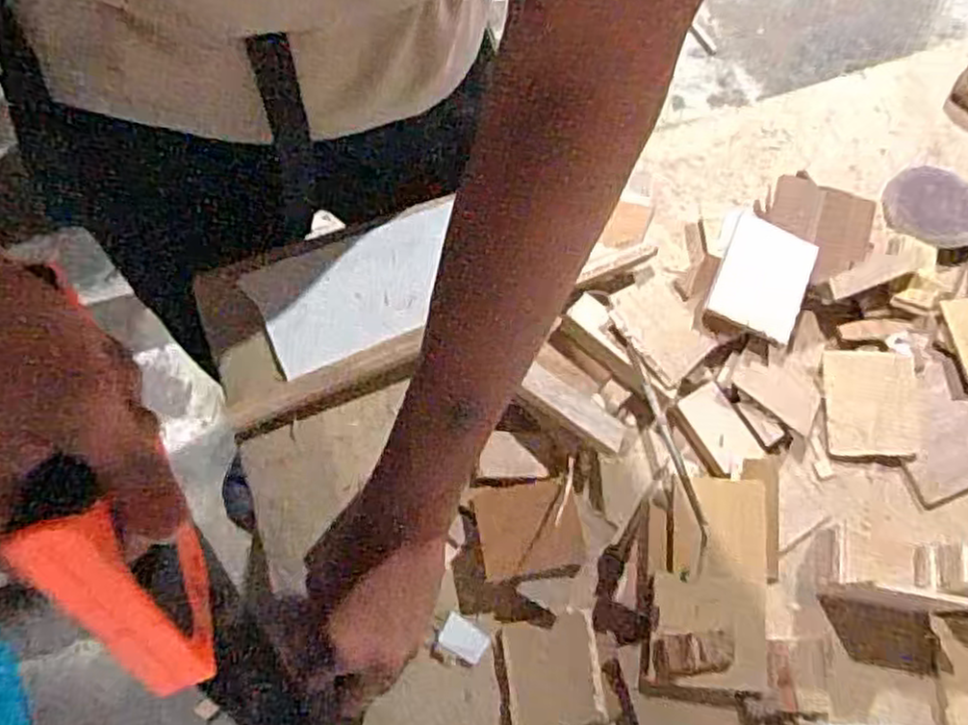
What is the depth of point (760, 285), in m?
0.537
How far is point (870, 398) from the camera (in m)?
0.553
